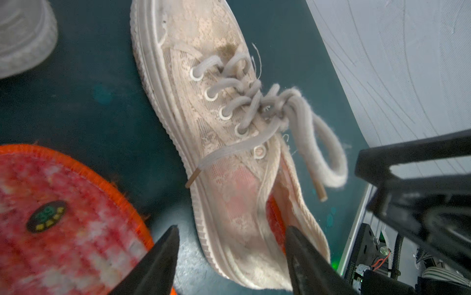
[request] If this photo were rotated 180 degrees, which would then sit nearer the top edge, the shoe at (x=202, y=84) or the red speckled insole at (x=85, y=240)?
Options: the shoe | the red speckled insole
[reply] the red speckled insole
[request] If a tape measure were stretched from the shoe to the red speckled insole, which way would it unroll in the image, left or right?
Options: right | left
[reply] left
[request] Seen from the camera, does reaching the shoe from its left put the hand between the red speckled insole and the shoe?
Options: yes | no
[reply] yes
